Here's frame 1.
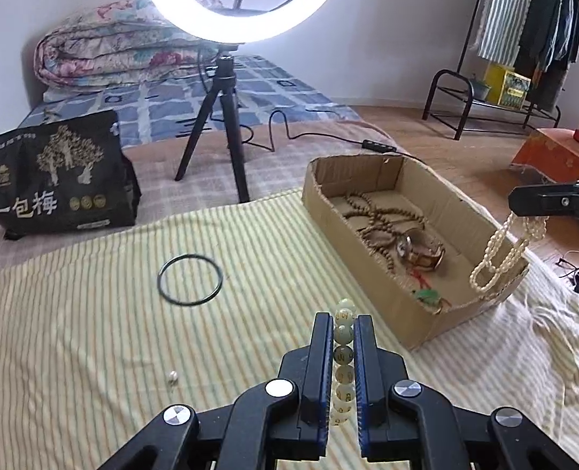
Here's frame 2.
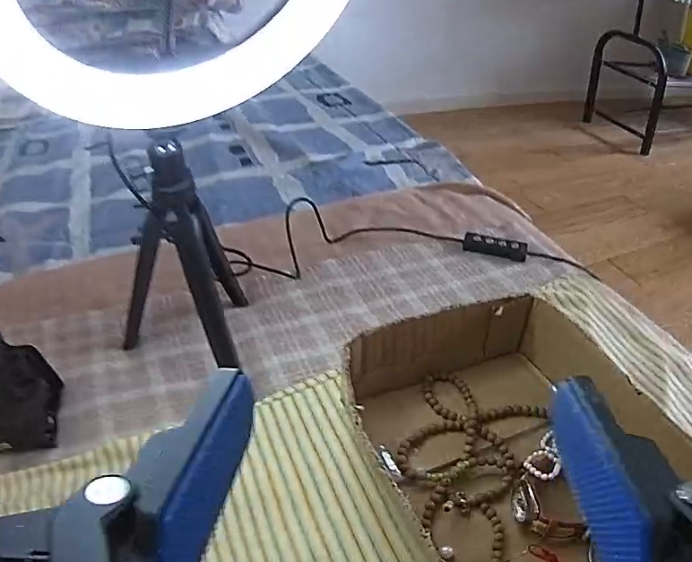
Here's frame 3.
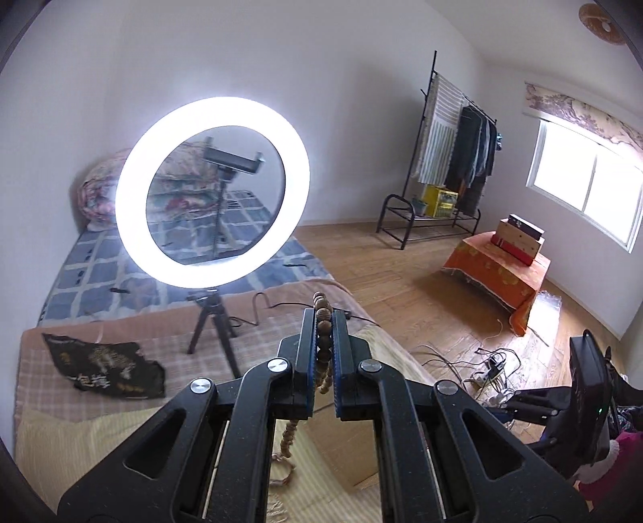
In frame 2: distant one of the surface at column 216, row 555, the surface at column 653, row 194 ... the surface at column 653, row 194
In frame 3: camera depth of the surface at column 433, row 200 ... 204.7 centimetres
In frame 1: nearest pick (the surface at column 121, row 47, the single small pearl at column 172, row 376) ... the single small pearl at column 172, row 376
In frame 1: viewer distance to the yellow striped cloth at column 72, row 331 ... 26.2 centimetres
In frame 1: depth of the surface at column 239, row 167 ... 43.4 centimetres
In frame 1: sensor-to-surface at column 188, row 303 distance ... 30.4 centimetres
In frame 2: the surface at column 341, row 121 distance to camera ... 95.2 centimetres
